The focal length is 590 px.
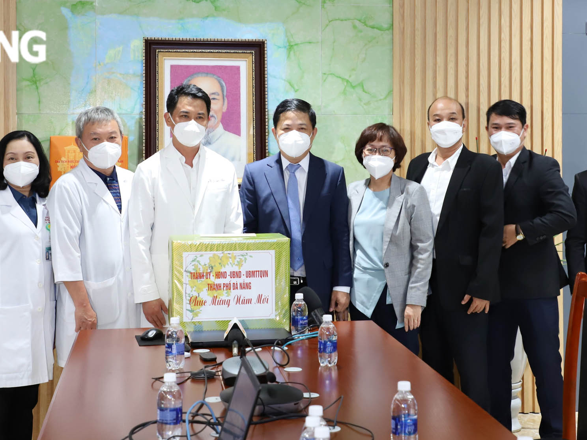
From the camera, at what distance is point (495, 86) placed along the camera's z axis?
4288 millimetres

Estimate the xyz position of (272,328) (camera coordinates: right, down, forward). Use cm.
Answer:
(-8, 41, 221)

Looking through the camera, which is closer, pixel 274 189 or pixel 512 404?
pixel 274 189

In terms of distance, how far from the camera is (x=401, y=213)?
3131 millimetres

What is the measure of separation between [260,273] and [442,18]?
2.90 metres

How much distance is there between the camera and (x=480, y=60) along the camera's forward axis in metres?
4.28

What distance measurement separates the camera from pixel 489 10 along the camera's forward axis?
429cm

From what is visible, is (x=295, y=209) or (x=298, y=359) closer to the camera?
(x=298, y=359)

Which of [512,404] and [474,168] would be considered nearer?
[474,168]

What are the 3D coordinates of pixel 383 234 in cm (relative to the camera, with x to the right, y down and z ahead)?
(47, 8, 315)

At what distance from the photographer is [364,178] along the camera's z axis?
4221mm

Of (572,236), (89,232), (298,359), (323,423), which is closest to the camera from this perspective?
(323,423)

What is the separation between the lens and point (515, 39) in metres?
4.28

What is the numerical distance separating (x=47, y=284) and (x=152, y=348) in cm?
115

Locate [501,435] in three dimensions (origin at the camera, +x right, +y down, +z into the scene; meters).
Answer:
(0.48, 0.50, 1.39)

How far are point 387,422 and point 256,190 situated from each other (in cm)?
188

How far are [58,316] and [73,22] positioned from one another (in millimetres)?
2023

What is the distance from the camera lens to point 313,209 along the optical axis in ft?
10.3

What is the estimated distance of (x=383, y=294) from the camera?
3143mm

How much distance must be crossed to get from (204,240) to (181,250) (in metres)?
0.10

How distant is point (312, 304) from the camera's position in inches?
92.1

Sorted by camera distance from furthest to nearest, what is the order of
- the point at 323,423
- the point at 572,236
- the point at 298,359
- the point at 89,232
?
1. the point at 572,236
2. the point at 89,232
3. the point at 298,359
4. the point at 323,423

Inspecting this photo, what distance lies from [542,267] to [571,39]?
207cm
